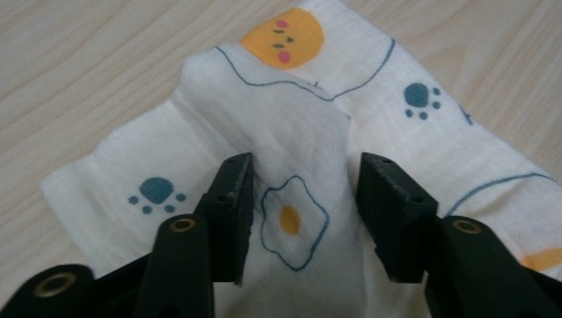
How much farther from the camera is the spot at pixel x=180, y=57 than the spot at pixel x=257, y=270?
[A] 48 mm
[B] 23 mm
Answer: [A]
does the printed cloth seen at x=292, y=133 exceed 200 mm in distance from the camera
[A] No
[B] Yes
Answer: [A]
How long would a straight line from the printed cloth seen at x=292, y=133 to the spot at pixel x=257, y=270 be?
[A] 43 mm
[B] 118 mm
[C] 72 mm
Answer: [A]
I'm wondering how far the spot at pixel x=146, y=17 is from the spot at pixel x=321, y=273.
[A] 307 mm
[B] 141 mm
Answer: [B]
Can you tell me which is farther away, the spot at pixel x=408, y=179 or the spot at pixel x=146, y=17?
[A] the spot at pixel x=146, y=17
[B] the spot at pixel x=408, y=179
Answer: [A]
